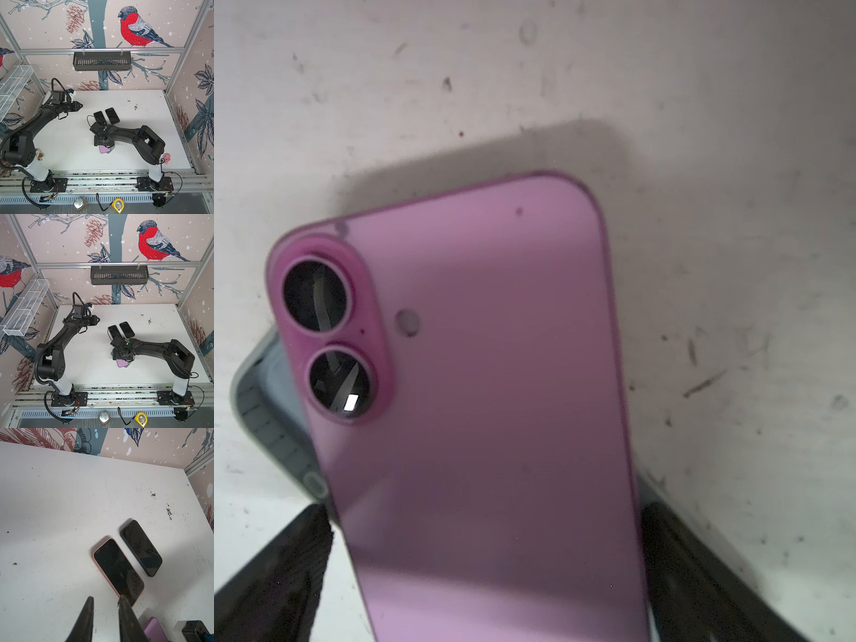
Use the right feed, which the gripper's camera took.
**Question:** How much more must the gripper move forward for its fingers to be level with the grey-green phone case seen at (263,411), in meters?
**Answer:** The grey-green phone case seen at (263,411) is 0.021 m ahead.

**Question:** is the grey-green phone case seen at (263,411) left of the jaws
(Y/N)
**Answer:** Y

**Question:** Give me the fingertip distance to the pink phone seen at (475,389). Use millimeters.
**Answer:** 41 mm from the fingertips.

